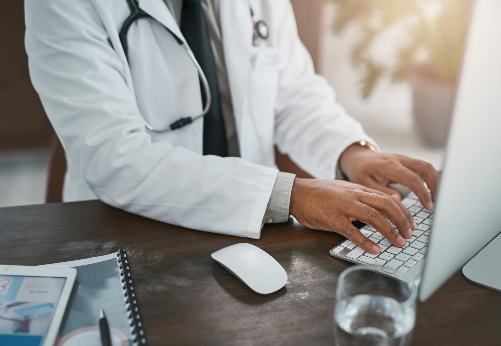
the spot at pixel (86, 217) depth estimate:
100.1 cm.
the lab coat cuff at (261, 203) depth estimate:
95.1 cm.
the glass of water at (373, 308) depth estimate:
68.3 cm.
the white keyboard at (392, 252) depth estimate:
85.3 cm.
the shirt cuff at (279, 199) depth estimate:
96.3 cm.
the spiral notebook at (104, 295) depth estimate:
76.9 cm.
